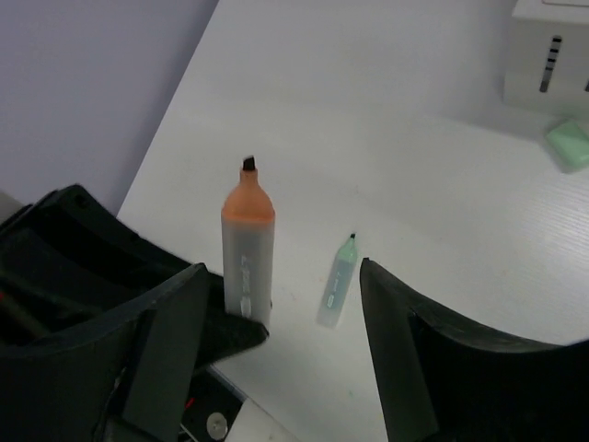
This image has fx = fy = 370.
Edge to edge, how wide is the orange highlighter at (x=248, y=215)? [inches]
Answer: 0.8 inches
Give me the depth of the orange highlighter at (x=248, y=215). [inches]
Answer: 5.8 inches
Work out how far the small green eraser at (x=567, y=138) is from the camera's viewpoint. [inches]
Answer: 12.4 inches
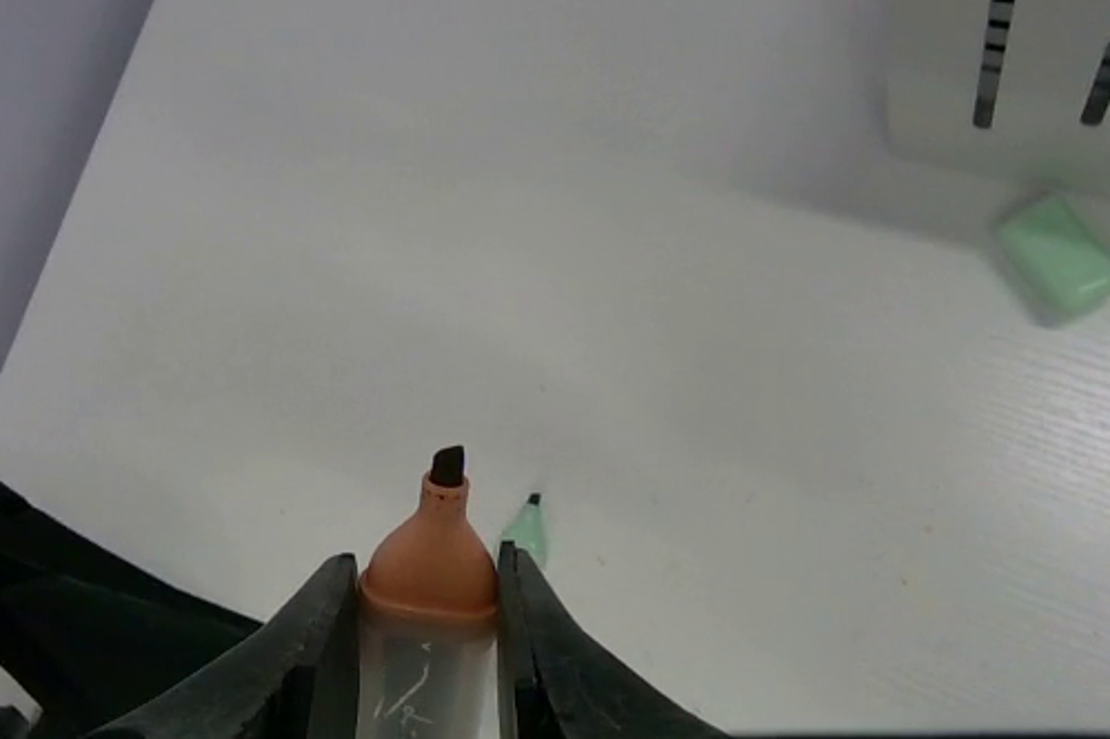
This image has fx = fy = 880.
Give me the depth of the small green eraser at (x=1046, y=238). [inches]
Answer: 12.0 inches
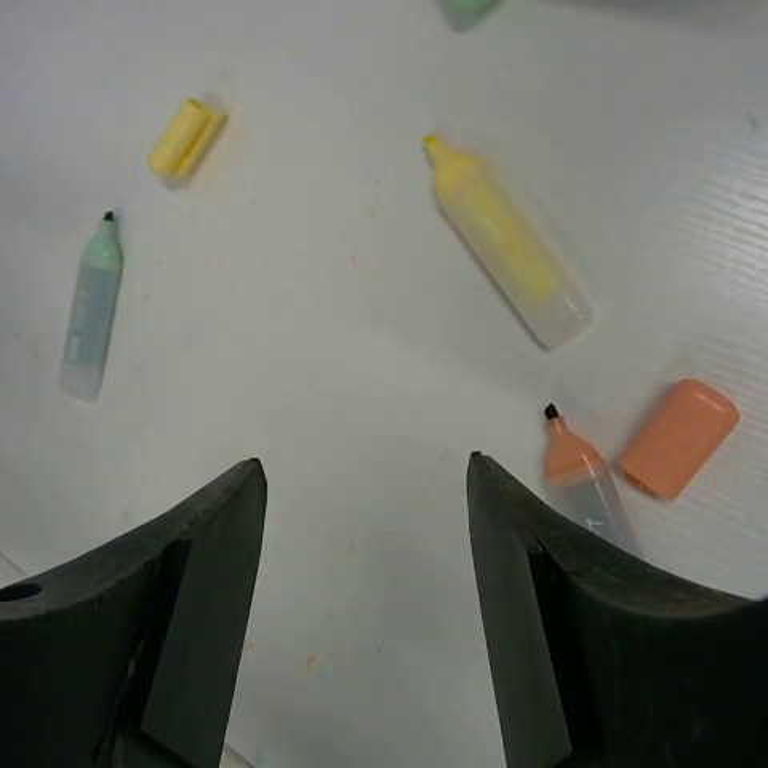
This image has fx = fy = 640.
Give me the depth of the orange highlighter at (x=578, y=471). [inches]
Answer: 9.4 inches
